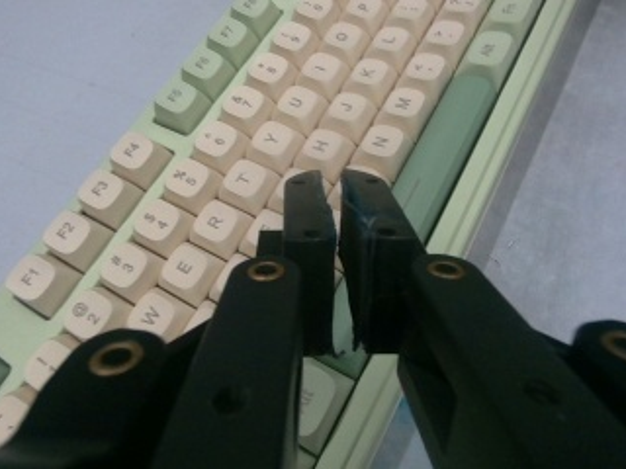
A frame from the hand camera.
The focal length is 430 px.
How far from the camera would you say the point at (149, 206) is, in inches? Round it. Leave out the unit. 6
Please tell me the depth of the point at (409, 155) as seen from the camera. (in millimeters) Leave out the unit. 153
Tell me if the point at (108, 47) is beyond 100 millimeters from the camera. Yep.
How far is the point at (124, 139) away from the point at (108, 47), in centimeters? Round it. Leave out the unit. 13
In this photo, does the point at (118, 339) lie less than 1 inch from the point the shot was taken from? Nope.
